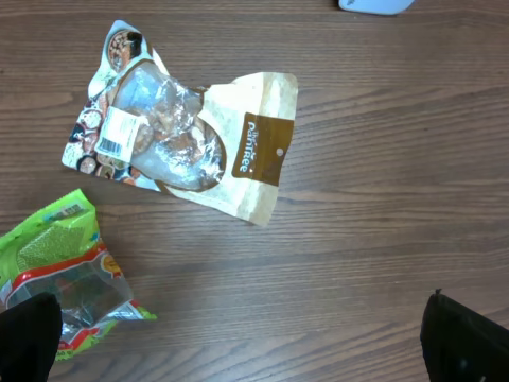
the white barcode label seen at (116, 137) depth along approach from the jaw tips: 26.0 cm.
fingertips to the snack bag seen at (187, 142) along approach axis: 27.1 cm.
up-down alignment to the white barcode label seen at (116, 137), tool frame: 3.0 cm down.
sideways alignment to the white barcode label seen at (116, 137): 12.0 cm left.
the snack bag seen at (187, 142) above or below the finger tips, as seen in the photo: Above.
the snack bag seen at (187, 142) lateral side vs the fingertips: Left.
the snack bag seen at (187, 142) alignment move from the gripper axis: 5.2 cm left / 3.9 cm down.
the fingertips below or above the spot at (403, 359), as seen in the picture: Above.
